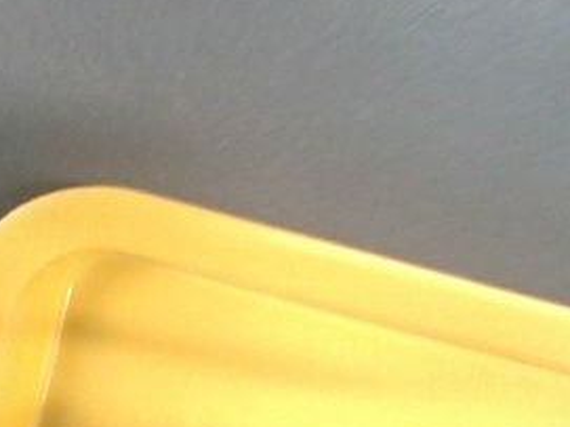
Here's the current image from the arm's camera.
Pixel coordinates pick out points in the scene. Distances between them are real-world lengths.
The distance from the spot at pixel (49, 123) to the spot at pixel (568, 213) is 14 cm.
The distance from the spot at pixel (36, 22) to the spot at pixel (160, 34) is 3 cm.
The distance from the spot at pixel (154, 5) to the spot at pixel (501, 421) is 15 cm.
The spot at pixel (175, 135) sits 21 cm from the camera.
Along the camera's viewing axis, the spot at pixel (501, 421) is 24 cm out.
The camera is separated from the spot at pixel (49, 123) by 21 cm.
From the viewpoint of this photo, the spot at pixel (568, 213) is 23 cm away.
